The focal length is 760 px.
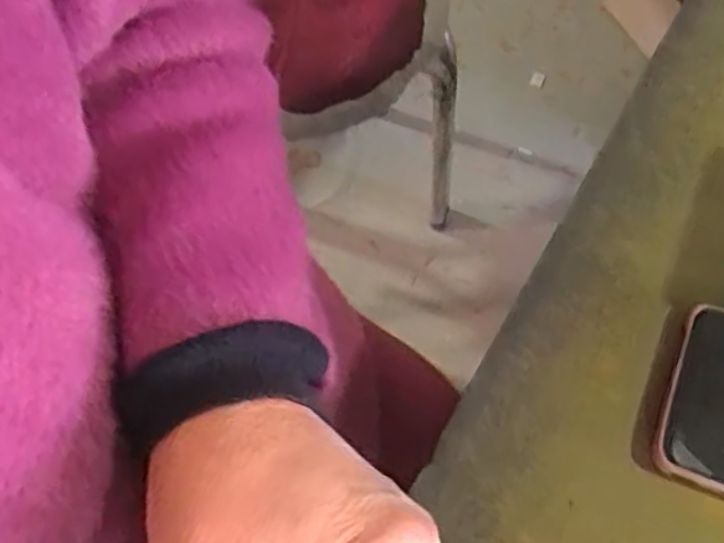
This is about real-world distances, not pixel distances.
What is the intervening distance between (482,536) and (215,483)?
135 mm

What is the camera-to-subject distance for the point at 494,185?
1.153m

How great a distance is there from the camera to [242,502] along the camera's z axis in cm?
21.5

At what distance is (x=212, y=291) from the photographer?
0.822 feet

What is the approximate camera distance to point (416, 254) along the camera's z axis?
1127 millimetres

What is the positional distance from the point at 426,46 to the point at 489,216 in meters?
0.468

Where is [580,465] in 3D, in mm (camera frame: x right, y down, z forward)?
(93, 82, 316)

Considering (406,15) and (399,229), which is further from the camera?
(399,229)

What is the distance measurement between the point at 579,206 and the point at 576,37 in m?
1.078

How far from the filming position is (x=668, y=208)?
36.0 centimetres

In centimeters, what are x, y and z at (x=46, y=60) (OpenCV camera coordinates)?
(-8.4, -5.8, 22.3)

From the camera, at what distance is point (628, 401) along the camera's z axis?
1.073 ft

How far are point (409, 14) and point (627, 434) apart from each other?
0.505 m

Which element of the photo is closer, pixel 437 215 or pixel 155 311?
pixel 155 311

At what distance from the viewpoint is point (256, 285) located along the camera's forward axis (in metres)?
0.259

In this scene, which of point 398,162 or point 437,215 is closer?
point 437,215

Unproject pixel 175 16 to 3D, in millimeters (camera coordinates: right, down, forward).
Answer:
(-70, -98, 302)

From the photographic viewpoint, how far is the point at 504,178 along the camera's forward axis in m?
1.158

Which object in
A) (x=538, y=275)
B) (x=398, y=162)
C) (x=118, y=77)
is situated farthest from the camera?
(x=398, y=162)

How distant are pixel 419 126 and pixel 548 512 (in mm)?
965

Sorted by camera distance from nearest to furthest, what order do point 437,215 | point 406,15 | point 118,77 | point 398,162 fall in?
point 118,77, point 406,15, point 437,215, point 398,162

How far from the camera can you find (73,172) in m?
0.269

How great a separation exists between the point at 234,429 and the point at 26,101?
0.107m
